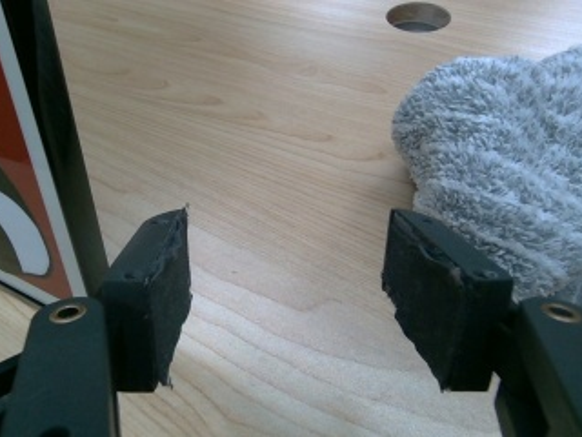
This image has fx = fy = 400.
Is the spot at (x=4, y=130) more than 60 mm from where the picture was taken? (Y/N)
Y.
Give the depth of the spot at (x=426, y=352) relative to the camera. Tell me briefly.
Around 84 mm.
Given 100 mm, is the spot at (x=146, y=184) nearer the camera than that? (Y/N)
N.
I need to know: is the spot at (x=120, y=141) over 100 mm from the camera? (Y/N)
Y.
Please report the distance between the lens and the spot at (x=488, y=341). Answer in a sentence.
It's about 74 mm away.
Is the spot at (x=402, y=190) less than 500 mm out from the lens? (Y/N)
Y.
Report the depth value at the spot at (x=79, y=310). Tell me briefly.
Roughly 63 mm from the viewpoint.
